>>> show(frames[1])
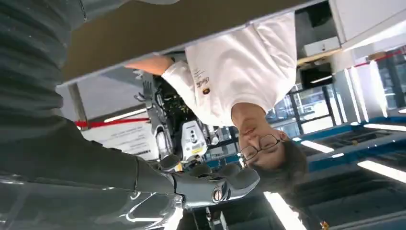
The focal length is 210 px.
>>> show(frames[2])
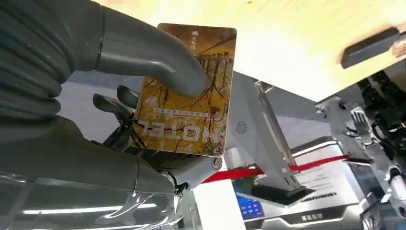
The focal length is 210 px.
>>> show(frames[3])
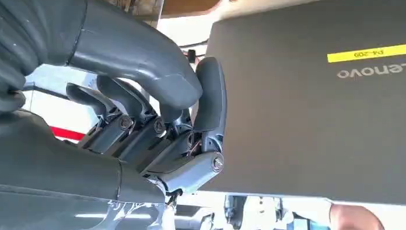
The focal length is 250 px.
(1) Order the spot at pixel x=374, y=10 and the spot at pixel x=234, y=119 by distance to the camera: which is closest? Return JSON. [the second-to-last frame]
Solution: {"result": "spot at pixel x=374, y=10"}
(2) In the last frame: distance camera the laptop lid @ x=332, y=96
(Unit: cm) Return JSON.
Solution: {"result_cm": 23.5}
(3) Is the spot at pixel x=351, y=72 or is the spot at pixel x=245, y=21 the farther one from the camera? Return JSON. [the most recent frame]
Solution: {"result": "spot at pixel x=245, y=21"}
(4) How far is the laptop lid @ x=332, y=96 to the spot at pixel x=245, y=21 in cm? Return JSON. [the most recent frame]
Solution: {"result_cm": 17.0}
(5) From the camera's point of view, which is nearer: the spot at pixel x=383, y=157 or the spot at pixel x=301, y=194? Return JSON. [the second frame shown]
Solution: {"result": "spot at pixel x=301, y=194"}
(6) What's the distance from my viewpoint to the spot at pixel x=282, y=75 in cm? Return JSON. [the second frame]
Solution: {"result_cm": 33.6}
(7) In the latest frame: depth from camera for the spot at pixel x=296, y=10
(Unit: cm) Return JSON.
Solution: {"result_cm": 32.2}
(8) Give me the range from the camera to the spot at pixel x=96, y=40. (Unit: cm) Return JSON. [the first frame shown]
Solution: {"result_cm": 25.1}
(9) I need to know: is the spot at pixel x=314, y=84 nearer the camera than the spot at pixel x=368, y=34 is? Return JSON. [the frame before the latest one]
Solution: {"result": false}
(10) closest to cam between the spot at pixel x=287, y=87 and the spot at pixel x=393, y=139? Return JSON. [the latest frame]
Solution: {"result": "spot at pixel x=393, y=139"}
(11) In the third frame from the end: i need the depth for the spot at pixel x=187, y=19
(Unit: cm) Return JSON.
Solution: {"result_cm": 22.7}
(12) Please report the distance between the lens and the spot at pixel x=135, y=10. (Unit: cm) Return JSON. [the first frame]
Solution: {"result_cm": 25.3}
